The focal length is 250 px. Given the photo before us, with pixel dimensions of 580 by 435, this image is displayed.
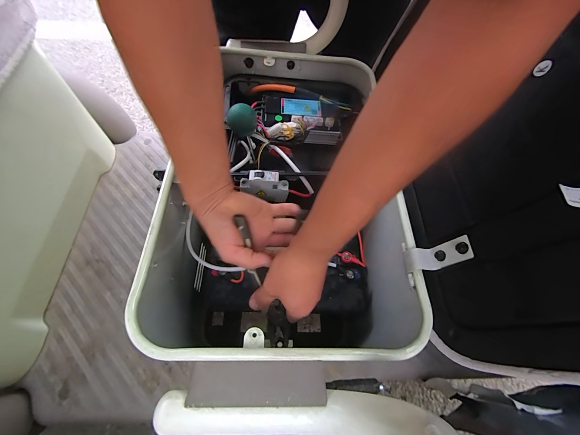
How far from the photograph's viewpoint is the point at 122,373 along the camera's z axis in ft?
1.621

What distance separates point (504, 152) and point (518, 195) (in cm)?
4.7

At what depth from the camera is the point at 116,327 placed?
52.3 centimetres

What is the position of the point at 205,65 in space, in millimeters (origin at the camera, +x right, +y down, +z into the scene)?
(-81, -146, 242)

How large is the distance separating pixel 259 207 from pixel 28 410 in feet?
1.919

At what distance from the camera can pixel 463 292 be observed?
25.6 cm

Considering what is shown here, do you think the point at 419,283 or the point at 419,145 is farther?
the point at 419,283

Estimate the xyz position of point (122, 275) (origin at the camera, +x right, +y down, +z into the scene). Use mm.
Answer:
(-379, 131, 572)

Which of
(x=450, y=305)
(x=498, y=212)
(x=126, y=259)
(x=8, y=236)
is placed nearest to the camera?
(x=498, y=212)

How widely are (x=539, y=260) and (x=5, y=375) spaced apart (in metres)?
0.783

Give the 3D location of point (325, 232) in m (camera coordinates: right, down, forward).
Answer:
(0.032, 0.013, 0.233)

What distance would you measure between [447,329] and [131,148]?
0.844 metres

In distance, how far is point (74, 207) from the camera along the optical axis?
22.82 inches

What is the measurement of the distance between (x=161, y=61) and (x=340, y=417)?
0.344 metres

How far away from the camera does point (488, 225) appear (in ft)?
0.797

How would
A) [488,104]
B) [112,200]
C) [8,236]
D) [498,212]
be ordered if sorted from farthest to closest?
1. [112,200]
2. [8,236]
3. [498,212]
4. [488,104]

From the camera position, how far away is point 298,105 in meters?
0.475

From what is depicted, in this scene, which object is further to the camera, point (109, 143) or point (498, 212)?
point (109, 143)

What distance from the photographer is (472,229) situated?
257 millimetres

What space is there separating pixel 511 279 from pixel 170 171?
0.377 meters

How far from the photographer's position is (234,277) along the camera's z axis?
41.9 centimetres

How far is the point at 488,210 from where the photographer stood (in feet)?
0.806
